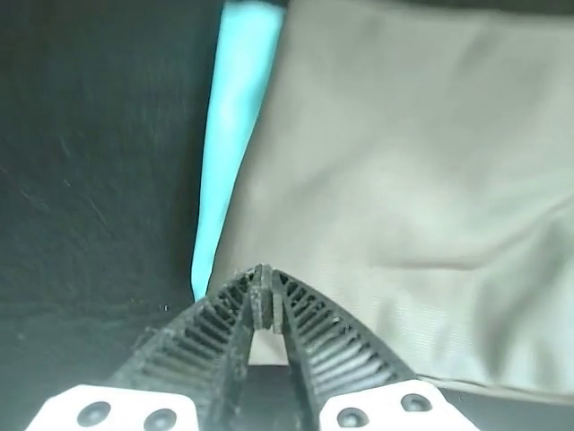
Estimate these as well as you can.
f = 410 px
Q: Is point (204, 388) further back in the scene than point (25, 244)?
A: no
Q: If I'm looking through this camera, how far away is point (233, 188), in centimetres? Number only.
A: 18.5
Q: Point (412, 217) is how far from the camera, in centimetres? Number only.
A: 17.6
Q: Point (140, 93) — depth, in centimetres? Number only.
A: 20.0
Q: Checking: how far is point (49, 39) from my camera right now, in centimetres? Number only.
A: 19.5
Q: how far away is point (168, 262) from the camera in this shot
Use centimetres. Number only.
A: 20.1
Q: How far are point (233, 188) and point (168, 262) from each other, in centimetres? Number only.
A: 5.2
Q: Taking depth into account, what's the distance between point (140, 93) and point (25, 244), in centimetres? Number only.
A: 8.9
